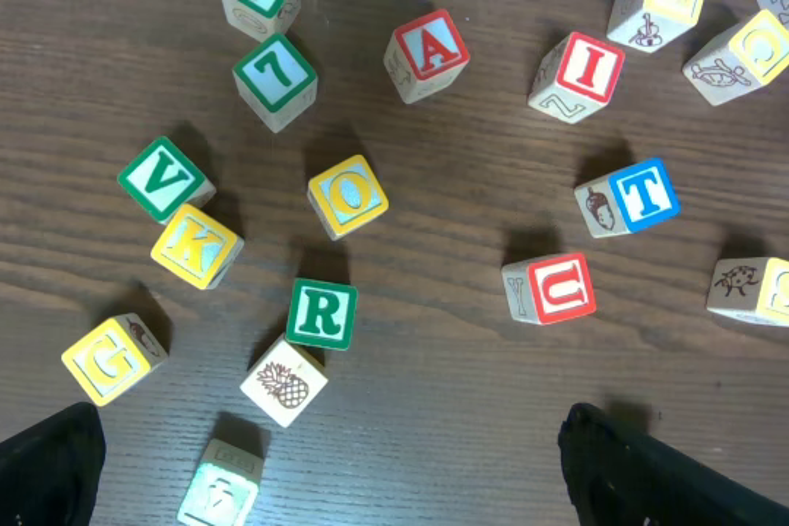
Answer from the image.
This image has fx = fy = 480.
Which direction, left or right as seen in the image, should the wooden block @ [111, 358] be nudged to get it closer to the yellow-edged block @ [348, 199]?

right

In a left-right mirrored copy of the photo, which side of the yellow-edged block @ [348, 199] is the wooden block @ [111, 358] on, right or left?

right

